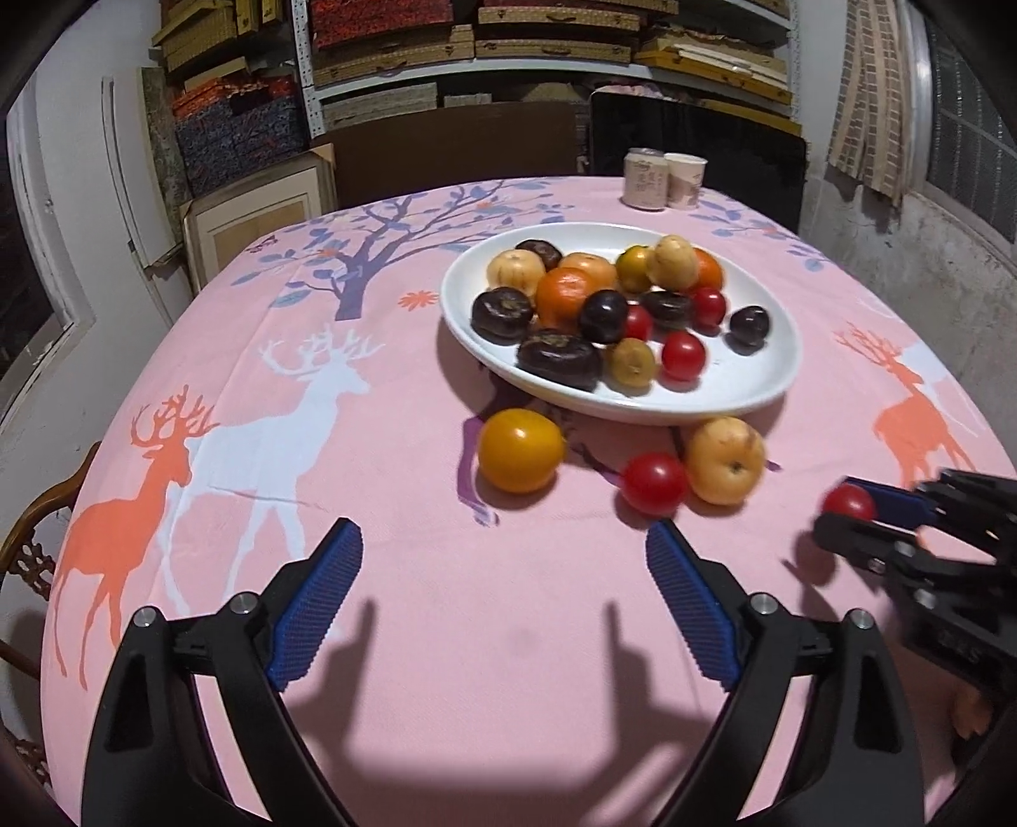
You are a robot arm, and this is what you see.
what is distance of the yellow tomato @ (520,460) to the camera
approximately 6.3 in
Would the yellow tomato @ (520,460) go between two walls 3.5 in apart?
yes
